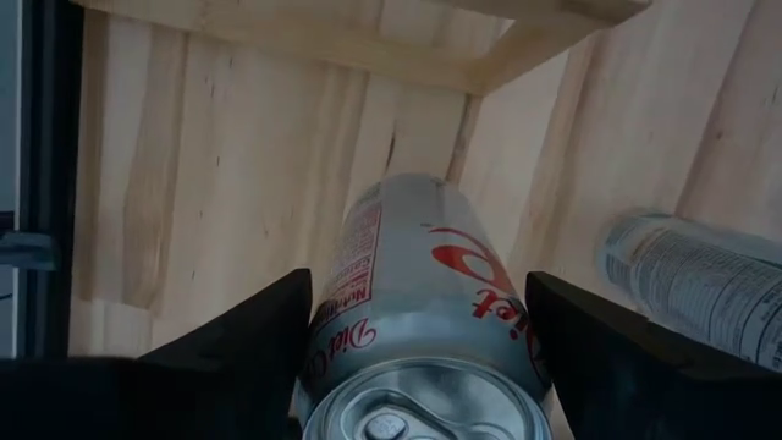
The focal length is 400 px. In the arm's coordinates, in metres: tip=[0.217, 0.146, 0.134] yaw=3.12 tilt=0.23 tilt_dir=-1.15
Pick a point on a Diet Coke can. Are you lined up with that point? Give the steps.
Diet Coke can: pixel (416, 317)
Spot straight below the gripper: (430, 293)
Gap right in the image ≈ -0.003 m
Gap up in the image ≈ 0.001 m
Image right, in the arm's axes = (cos(yaw), sin(yaw)) = (cos(3.12), sin(3.12)) = (-1.000, 0.022)
Image up, in the arm's axes = (-sin(yaw), cos(yaw)) = (-0.022, -1.000)
Move = gap right × image right + gap up × image up = -0.003 × (-1.000, 0.022) + 0.001 × (-0.022, -1.000) = (0.003, -0.001) m
New position = tip + move = (0.217, 0.146) + (0.003, -0.001) = (0.220, 0.145) m
Distance to move = √(0.003² + (-0.001)²) = 0.003 m
Lined up (within 0.02 m)? 0.003 < 0.02, so yes
